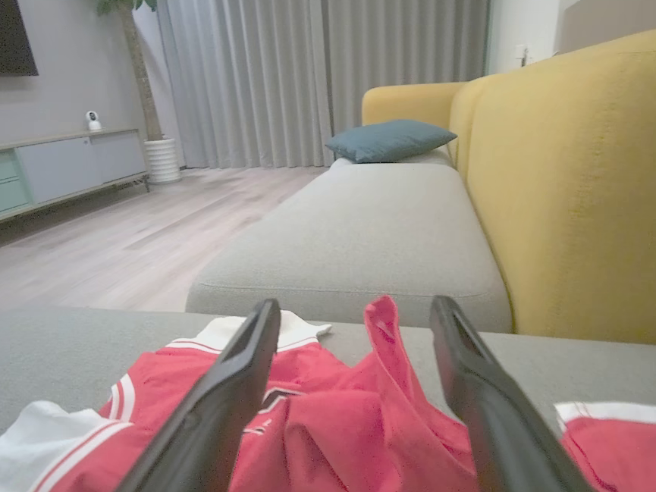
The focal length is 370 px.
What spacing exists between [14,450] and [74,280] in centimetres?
154.8

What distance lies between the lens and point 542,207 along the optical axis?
0.490m

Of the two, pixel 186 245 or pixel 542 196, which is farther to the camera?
pixel 186 245

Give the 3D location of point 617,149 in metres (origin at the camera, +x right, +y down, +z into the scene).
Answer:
(0.312, -0.105, 0.388)

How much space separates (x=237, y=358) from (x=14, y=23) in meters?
3.248

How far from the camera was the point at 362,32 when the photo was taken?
3.423 m

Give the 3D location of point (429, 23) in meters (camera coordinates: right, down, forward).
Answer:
(0.867, -1.887, 3.273)

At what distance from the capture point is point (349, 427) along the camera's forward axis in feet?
0.661

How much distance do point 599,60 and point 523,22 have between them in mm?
1965

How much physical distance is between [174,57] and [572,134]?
4.211 m

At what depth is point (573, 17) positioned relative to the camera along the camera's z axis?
129.6 cm

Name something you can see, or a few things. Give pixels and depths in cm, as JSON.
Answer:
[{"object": "garment", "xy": [350, 423], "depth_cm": 20.3}, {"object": "blue pillow", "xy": [387, 139], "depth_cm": 164.5}, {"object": "yellow backrest", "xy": [646, 173], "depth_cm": 37.9}]

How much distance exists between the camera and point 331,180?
4.128ft

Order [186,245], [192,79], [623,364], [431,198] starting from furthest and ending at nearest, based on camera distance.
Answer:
[192,79]
[186,245]
[431,198]
[623,364]

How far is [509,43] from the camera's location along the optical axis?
233.6 centimetres

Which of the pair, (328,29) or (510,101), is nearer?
(510,101)

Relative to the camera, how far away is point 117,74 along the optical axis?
3278 millimetres

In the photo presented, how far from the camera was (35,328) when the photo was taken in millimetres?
479
